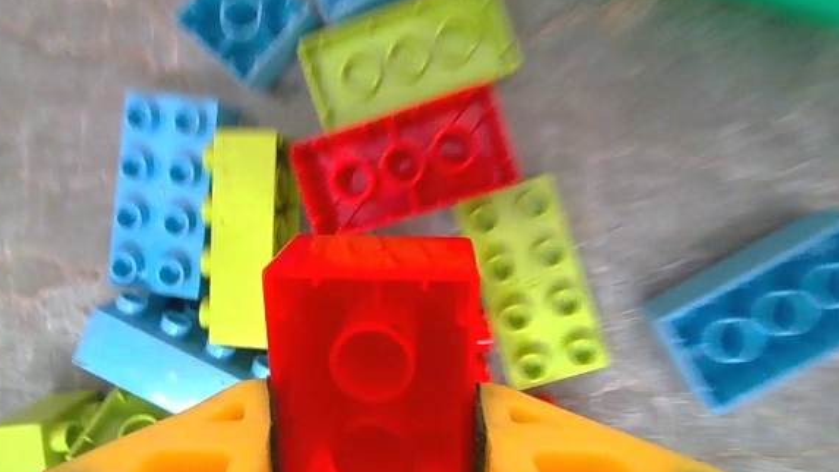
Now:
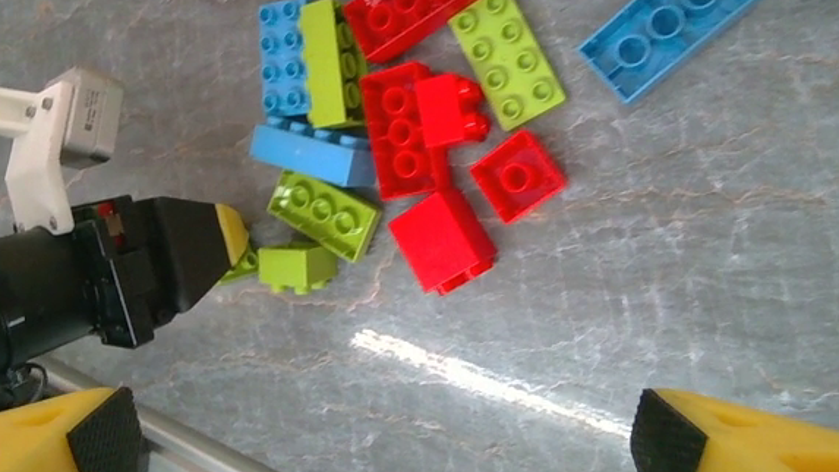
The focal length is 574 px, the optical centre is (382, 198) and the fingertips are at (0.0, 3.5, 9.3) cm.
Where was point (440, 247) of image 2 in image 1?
out of view
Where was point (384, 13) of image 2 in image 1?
[357, 172]
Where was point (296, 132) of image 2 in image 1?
[172, 338]
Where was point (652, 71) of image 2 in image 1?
[758, 373]
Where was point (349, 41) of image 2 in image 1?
[283, 197]
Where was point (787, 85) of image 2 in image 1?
out of view
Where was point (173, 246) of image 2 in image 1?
out of view
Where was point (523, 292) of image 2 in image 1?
out of view
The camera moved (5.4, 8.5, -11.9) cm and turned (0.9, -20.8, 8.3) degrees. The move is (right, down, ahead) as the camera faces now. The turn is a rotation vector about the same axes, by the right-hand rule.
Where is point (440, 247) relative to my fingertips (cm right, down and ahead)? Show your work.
Same point in image 1: out of view, so can't triangulate
Estimated depth: about 26.7 cm
Right of the camera = (x - centre x) * depth / focal length = (440 - 382) * 26.7 / 574 = 2.7 cm
Down from the camera = (y - centre y) * depth / focal length = (247 - 198) * 26.7 / 574 = 2.3 cm
From the fingertips = (right, down, depth) - fingertips = (2.7, 2.3, 26.7) - (0.0, 3.5, 9.3) = (2.7, -1.2, 17.4) cm
If I closed now, would that point be between the fingertips? no
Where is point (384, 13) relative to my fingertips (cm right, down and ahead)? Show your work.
Same point in image 1: (357, 172)
Lens distortion: small
With the camera's turn undone = (357, 172) rotated by (-0.9, 20.8, -8.3) degrees = (568, 168)
Disparity in x = 568 - 384 = 184 px
Pixels from centre = 568 - 382 = 186 px
Depth = (focal length * move right - pixels from centre * move ahead) / disparity = (574 * 5.4 - 186 * (-11.9)) / 184 = (3099.6 - (-2213.4)) / 184 = 5313 / 184 = 28.9 cm
Right of the camera = (x - centre x) * depth / focal length = (384 - 382) * 28.9 / 574 = 0.1 cm
Down from the camera = (y - centre y) * depth / focal length = (13 - 198) * 28.9 / 574 = -9.3 cm
From the fingertips = (right, down, depth) - fingertips = (0.1, -9.3, 28.9) - (0.0, 3.5, 9.3) = (0.1, -12.8, 19.6) cm
If I closed now, would that point be between the fingertips? no
